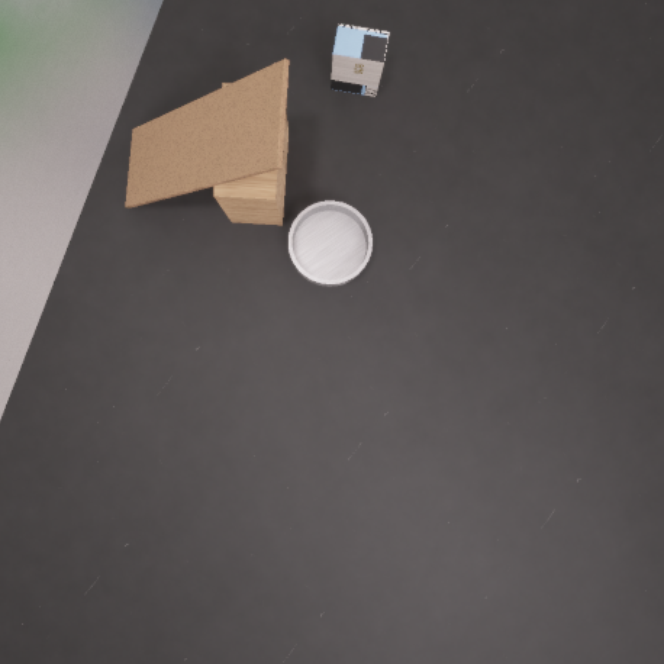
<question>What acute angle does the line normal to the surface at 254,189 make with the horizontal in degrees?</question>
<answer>about 90°</answer>
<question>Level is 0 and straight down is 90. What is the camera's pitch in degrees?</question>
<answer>about 88°</answer>
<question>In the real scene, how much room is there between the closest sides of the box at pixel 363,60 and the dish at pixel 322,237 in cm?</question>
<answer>about 10.3 centimetres</answer>
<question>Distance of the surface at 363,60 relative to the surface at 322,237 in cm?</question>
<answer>about 14.3 centimetres</answer>
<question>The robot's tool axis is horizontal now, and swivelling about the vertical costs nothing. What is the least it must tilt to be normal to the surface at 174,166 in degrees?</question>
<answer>about 45°</answer>
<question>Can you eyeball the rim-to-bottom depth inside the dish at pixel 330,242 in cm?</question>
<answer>about 2.2 centimetres</answer>
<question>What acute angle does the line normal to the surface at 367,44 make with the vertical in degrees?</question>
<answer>about 0°</answer>
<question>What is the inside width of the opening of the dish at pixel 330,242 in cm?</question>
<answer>about 6.2 centimetres</answer>
